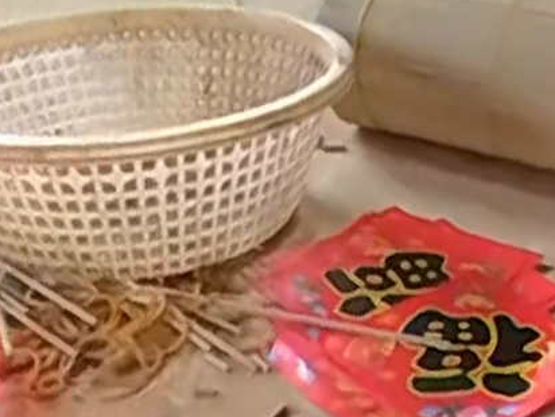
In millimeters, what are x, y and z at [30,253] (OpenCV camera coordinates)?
(-139, 25, 598)

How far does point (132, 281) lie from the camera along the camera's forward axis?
60.3cm

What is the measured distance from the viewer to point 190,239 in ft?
1.946

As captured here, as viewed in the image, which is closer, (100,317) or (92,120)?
(100,317)

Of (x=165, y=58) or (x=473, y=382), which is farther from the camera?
(x=165, y=58)

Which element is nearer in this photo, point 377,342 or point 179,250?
point 377,342

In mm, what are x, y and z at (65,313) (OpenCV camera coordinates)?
(-115, 57, 574)

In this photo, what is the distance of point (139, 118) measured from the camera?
78.0cm

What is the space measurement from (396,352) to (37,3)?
2.599ft

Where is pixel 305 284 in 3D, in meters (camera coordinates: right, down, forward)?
(0.016, 0.044, 0.600)

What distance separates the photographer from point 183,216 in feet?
1.903

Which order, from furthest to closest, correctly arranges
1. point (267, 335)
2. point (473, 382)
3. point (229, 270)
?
1. point (229, 270)
2. point (267, 335)
3. point (473, 382)

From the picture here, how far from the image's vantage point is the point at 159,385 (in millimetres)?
525

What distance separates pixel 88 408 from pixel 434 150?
1.135 ft

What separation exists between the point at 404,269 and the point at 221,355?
0.129m

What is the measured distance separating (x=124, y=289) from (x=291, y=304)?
3.72 inches

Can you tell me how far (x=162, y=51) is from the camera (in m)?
0.776

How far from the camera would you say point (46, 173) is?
1.818ft

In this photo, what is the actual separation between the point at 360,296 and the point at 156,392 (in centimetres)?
13.0

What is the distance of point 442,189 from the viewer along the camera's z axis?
73.5 centimetres

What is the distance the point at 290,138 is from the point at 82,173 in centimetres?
12.1

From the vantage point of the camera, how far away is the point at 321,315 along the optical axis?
56.7 cm

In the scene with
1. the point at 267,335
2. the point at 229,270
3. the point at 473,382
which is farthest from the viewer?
the point at 229,270
